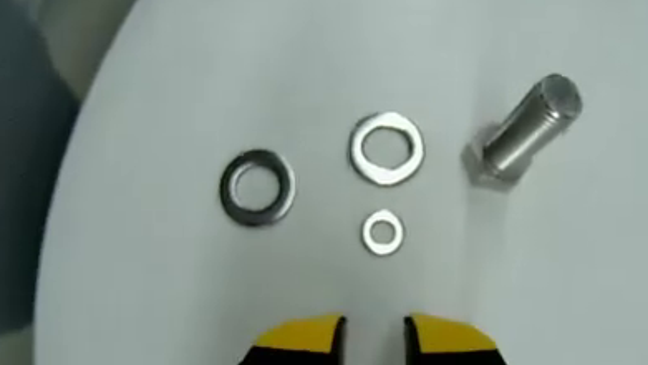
Say someone nudges the large upright bolt near [524, 131] straight toward the middle of the picture. Would it slide right or left?
Answer:
left
Which edge of the image, right or left, should be trimmed inward to remove the small washer near [382, 233] while keeping the large upright bolt near [524, 131]?
Answer:
left
If someone viewed this photo upside down, would the large upright bolt near [524, 131] look higher than the small washer near [382, 233] to them?
Answer:
no
